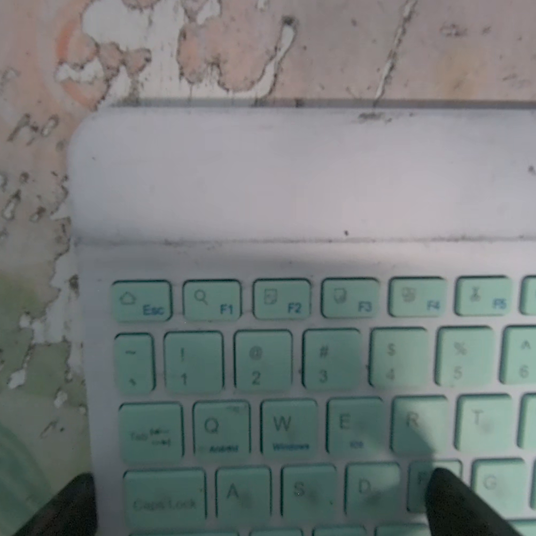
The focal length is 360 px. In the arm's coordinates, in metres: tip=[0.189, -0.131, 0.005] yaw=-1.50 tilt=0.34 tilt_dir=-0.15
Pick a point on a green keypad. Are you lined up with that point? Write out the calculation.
Green keypad: at (261, 348)
Where the gripper would land: (266, 465)
Offset right in the picture: about -0.002 m
Offset up in the picture: about 0.033 m
Picture right, in the arm's axes = (cos(yaw), sin(yaw)) = (cos(-1.50), sin(-1.50)) = (0.071, -0.997)
Picture up, in the arm's axes = (-sin(yaw), cos(yaw)) = (0.997, 0.071)
Move = offset right * picture right + offset up * picture up = -0.002 * (0.071, -0.997) + 0.033 * (0.997, 0.071) = (0.033, 0.004) m
Goal = tip + move = (0.189, -0.131) + (0.033, 0.004) = (0.222, -0.127) m
Length of the move = sqrt(0.033^2 + 0.004^2) = 0.033 m
Lined up (within 0.02 m)? 0.033 >= 0.02, so no
